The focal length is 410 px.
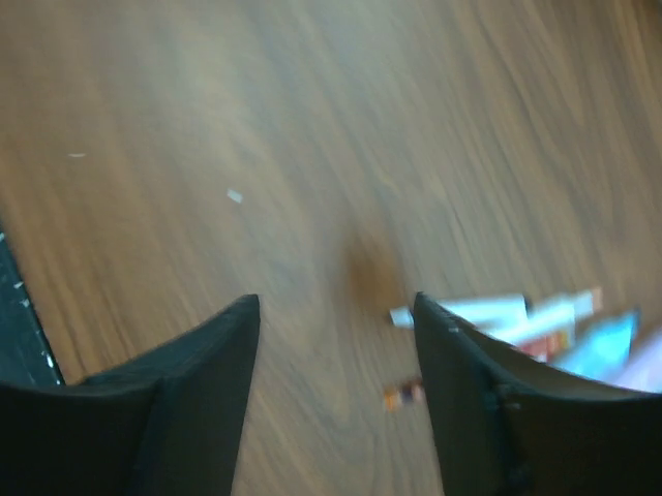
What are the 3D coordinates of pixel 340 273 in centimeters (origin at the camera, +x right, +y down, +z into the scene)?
(0.1, 1.2, 25.6)

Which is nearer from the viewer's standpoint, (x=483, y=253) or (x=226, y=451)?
(x=226, y=451)

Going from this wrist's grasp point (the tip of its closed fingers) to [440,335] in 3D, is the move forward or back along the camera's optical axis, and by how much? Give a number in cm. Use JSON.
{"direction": "back", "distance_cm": 3.8}

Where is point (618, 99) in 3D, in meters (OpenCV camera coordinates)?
(0.163, -0.090, 0.234)

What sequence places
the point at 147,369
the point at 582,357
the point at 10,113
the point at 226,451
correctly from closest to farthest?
the point at 147,369, the point at 226,451, the point at 582,357, the point at 10,113

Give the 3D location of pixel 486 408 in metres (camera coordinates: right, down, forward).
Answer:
(0.028, 0.029, 0.077)

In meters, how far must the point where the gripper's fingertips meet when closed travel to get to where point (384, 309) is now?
0.111

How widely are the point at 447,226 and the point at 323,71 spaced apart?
0.401ft

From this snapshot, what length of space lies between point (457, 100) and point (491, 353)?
0.641ft

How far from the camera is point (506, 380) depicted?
0.235 ft

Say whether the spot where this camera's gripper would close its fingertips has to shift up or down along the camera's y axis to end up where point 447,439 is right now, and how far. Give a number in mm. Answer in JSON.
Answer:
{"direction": "down", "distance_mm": 30}

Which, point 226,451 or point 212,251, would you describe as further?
point 212,251

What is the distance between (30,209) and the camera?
274mm

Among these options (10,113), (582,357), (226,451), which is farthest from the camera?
(10,113)

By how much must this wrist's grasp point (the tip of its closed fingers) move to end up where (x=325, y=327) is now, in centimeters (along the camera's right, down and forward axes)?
(-0.8, 2.8, 11.0)

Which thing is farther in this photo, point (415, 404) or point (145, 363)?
point (415, 404)

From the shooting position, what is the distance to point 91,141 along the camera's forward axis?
267mm

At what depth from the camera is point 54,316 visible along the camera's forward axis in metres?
0.277

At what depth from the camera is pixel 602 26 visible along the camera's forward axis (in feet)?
0.764

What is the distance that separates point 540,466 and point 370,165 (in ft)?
0.685

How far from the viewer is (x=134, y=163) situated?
26.5 centimetres

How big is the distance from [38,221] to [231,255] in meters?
0.137

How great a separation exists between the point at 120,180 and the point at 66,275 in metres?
0.076

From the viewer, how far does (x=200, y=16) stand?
0.255m

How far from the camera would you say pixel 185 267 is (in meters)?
0.266

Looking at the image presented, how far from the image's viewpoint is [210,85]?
0.257m

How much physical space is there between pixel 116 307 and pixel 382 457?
0.664 ft
